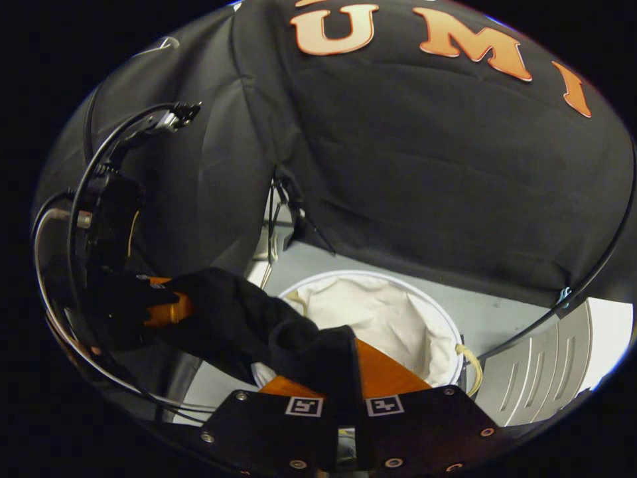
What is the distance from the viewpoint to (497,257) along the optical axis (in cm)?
63.2

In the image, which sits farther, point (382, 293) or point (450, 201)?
point (450, 201)

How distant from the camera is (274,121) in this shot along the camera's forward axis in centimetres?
63.0

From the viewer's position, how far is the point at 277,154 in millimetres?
724

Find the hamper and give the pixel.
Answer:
[337, 275]

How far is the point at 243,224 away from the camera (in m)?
0.915

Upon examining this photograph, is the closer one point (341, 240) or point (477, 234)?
point (477, 234)

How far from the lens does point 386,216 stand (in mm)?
764

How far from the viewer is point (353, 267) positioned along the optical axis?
0.936 meters

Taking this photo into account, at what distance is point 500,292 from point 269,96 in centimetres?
132.9

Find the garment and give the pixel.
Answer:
(257, 328)

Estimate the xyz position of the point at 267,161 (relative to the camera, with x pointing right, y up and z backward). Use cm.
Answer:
(-19.6, 32.9, -73.5)

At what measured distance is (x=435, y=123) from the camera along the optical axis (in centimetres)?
46.3

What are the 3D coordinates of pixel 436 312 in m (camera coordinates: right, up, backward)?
(0.227, -0.162, -0.341)

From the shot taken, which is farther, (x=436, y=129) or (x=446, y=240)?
(x=446, y=240)

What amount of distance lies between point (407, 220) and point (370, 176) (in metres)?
0.233

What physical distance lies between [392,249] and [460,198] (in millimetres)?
382

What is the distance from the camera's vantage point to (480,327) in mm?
627

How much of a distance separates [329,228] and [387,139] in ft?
1.606
